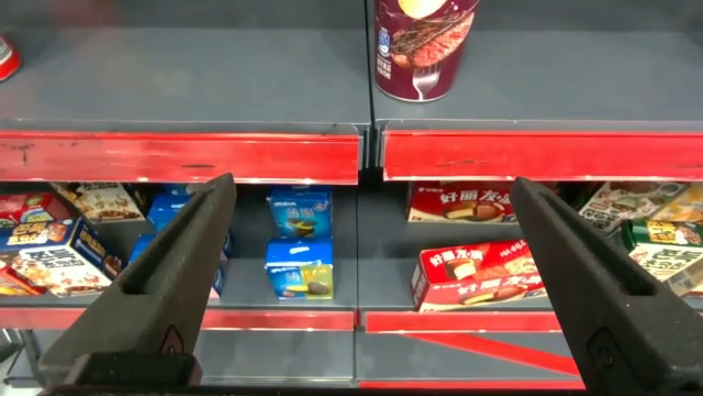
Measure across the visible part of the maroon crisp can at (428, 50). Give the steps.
Physical span ≈ 6.3 cm
Endpoints: (375, 49), (461, 51)
Apparent span = sqrt((461 - 375)^2 + (51 - 49)^2) = 86 px
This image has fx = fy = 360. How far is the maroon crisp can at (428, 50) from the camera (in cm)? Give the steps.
Depth = focal length * physical span / apparent span = 360 * 6.3 / 86 = 26.4 cm
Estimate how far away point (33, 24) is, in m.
0.366
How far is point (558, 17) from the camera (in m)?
0.369
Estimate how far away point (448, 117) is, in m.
0.280
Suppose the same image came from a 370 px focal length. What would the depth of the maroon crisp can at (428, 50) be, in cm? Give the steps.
Depth = focal length * physical span / apparent span = 370 * 6.3 / 86 = 27.1 cm
